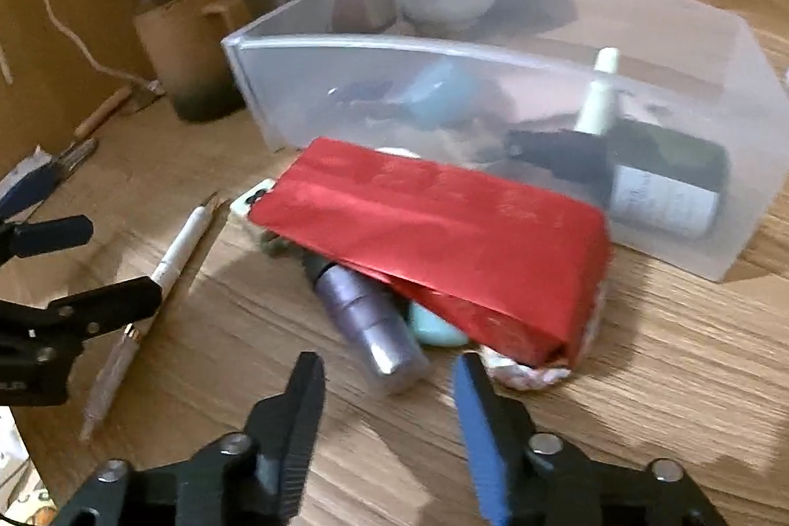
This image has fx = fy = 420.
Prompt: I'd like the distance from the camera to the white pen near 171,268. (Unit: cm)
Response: Approximately 18.6 cm.

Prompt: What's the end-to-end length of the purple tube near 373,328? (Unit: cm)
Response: Approximately 4.8 cm.

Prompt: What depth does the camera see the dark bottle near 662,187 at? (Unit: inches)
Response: Approximately 4.8 in.

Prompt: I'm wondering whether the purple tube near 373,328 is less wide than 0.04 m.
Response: Yep.

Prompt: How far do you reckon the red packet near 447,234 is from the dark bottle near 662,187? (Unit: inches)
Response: Approximately 3.2 in.

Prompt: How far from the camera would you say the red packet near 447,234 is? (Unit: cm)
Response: Approximately 13.3 cm.

